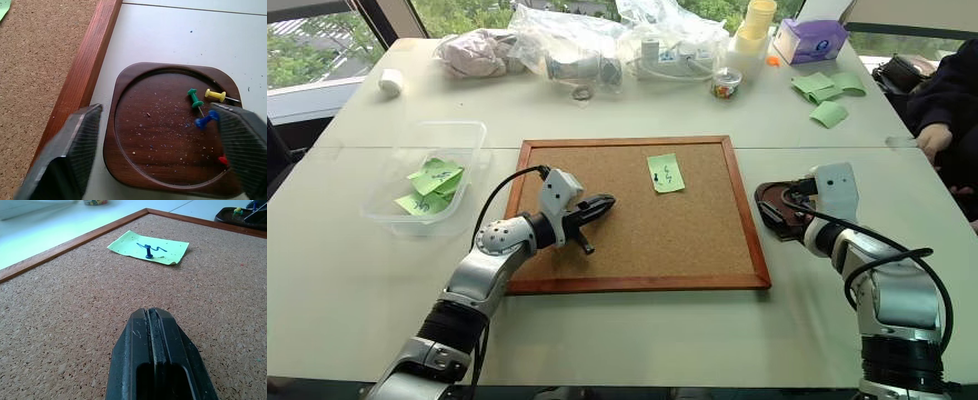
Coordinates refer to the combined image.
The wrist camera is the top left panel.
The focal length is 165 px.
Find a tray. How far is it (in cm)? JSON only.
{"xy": [125, 125], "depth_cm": 10.8}
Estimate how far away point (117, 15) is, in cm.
16.1
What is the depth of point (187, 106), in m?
0.12
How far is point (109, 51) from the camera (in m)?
0.14
